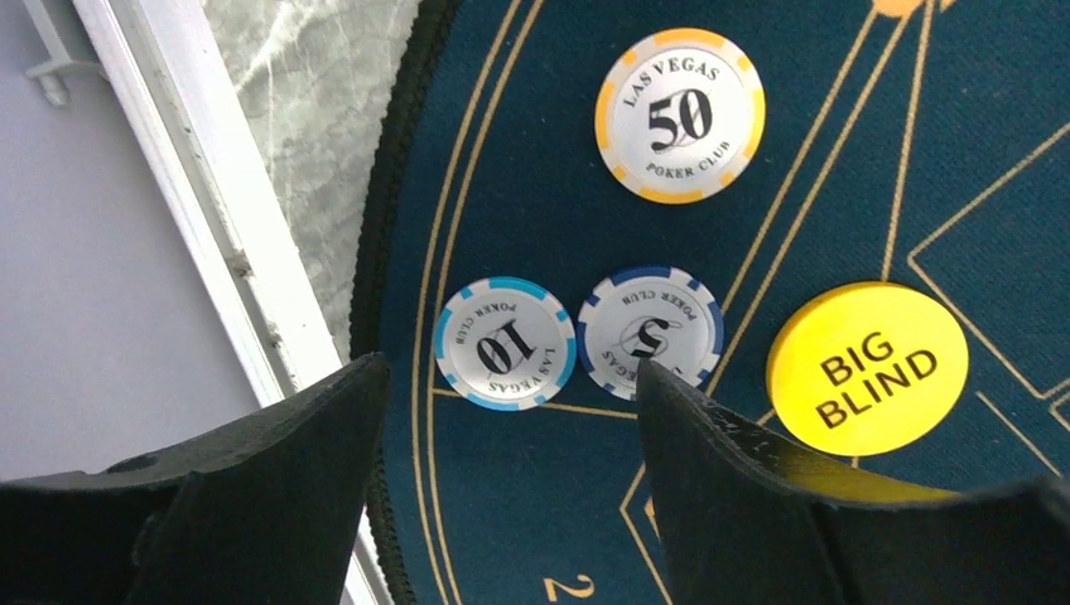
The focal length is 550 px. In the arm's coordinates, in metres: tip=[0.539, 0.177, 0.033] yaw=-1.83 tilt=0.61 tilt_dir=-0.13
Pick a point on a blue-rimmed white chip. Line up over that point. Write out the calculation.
Blue-rimmed white chip: pixel (651, 318)
Where the gripper would land: (514, 360)
Offset right in the picture ≈ 0.038 m
Offset up in the picture ≈ 0.014 m
Picture right, in the arm's axes = (cos(yaw), sin(yaw)) = (cos(-1.83), sin(-1.83)) = (-0.256, -0.967)
Picture up, in the arm's axes = (-sin(yaw), cos(yaw)) = (0.967, -0.256)
Move = offset right × picture right + offset up × picture up = 0.038 × (-0.256, -0.967) + 0.014 × (0.967, -0.256) = (0.004, -0.040) m
Target = tip + move = (0.539, 0.177) + (0.004, -0.040) = (0.543, 0.137) m
Distance to move = √(0.004² + (-0.040)²) = 0.040 m
Lined up to begin with (within 0.02 m)? 0.040 ≥ 0.02, so no
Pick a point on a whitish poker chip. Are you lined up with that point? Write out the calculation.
Whitish poker chip: pixel (681, 97)
Where the gripper would land: (514, 360)
Offset right in the picture ≈ 0.040 m
Offset up in the picture ≈ 0.071 m
Picture right, in the arm's axes = (cos(yaw), sin(yaw)) = (cos(-1.83), sin(-1.83)) = (-0.256, -0.967)
Picture up, in the arm's axes = (-sin(yaw), cos(yaw)) = (0.967, -0.256)
Move = offset right × picture right + offset up × picture up = 0.040 × (-0.256, -0.967) + 0.071 × (0.967, -0.256) = (0.058, -0.057) m
Target = tip + move = (0.539, 0.177) + (0.058, -0.057) = (0.597, 0.120) m
Distance to move = √(0.058² + (-0.057)²) = 0.081 m
Lined up (within 0.02 m)? 0.081 ≥ 0.02, so no
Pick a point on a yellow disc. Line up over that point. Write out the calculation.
Yellow disc: pixel (867, 356)
Where the gripper would land: (514, 360)
Offset right in the picture ≈ 0.095 m
Offset up in the picture ≈ 0.006 m
Picture right, in the arm's axes = (cos(yaw), sin(yaw)) = (cos(-1.83), sin(-1.83)) = (-0.256, -0.967)
Picture up, in the arm's axes = (-sin(yaw), cos(yaw)) = (0.967, -0.256)
Move = offset right × picture right + offset up × picture up = 0.095 × (-0.256, -0.967) + 0.006 × (0.967, -0.256) = (-0.019, -0.093) m
Target = tip + move = (0.539, 0.177) + (-0.019, -0.093) = (0.520, 0.084) m
Distance to move = √((-0.019)² + (-0.093)²) = 0.095 m
Lined up to begin with (within 0.02 m)? 0.095 ≥ 0.02, so no
